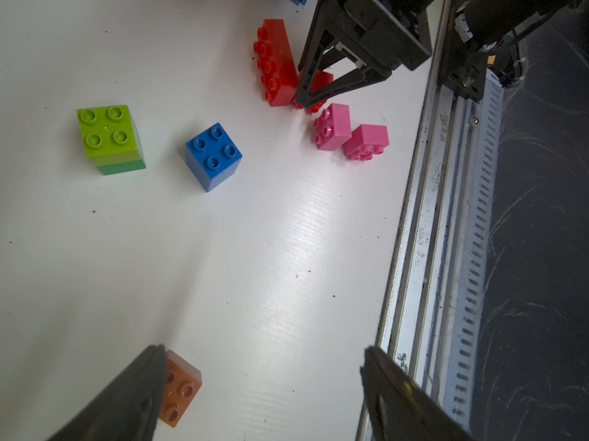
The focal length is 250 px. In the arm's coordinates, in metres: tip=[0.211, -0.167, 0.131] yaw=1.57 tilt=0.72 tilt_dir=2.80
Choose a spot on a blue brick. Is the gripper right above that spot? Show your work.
Blue brick: at (214, 155)
Where the gripper would land: (224, 311)
Offset right in the image ≈ -0.015 m
Offset up in the image ≈ 0.112 m
Image right, in the arm's axes = (cos(yaw), sin(yaw)) = (cos(1.57), sin(1.57)) = (0.001, 1.000)
Image up, in the arm's axes = (-sin(yaw), cos(yaw)) = (-1.000, 0.001)
Move = offset right × image right + offset up × image up = -0.015 × (0.001, 1.000) + 0.112 × (-1.000, 0.001) = (-0.112, -0.015) m
Target = tip + move = (0.211, -0.167) + (-0.112, -0.015) = (0.099, -0.182) m
Length of the move = √((-0.112)² + (-0.015)²) = 0.113 m
Lined up (within 0.02 m)? 0.113 ≥ 0.02, so no
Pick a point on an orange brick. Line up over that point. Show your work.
Orange brick: at (181, 385)
Where the gripper would land: (224, 311)
Offset right in the image ≈ -0.031 m
Offset up in the image ≈ -0.041 m
Image right, in the arm's axes = (cos(yaw), sin(yaw)) = (cos(1.57), sin(1.57)) = (0.001, 1.000)
Image up, in the arm's axes = (-sin(yaw), cos(yaw)) = (-1.000, 0.001)
Move = offset right × image right + offset up × image up = -0.031 × (0.001, 1.000) + (-0.041) × (-1.000, 0.001) = (0.041, -0.031) m
Target = tip + move = (0.211, -0.167) + (0.041, -0.031) = (0.252, -0.198) m
Length of the move = √(0.041² + (-0.031)²) = 0.051 m
Lined up before the move (within 0.02 m)? 0.051 ≥ 0.02, so no
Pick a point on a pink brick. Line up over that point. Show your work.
Pink brick: at (332, 127)
Where the gripper would land: (224, 311)
Offset right in the image ≈ 0.095 m
Offset up in the image ≈ 0.156 m
Image right, in the arm's axes = (cos(yaw), sin(yaw)) = (cos(1.57), sin(1.57)) = (0.001, 1.000)
Image up, in the arm's axes = (-sin(yaw), cos(yaw)) = (-1.000, 0.001)
Move = offset right × image right + offset up × image up = 0.095 × (0.001, 1.000) + 0.156 × (-1.000, 0.001) = (-0.156, 0.095) m
Target = tip + move = (0.211, -0.167) + (-0.156, 0.095) = (0.055, -0.072) m
Length of the move = √((-0.156)² + 0.095²) = 0.183 m
Lined up before the move (within 0.02 m)? 0.183 ≥ 0.02, so no
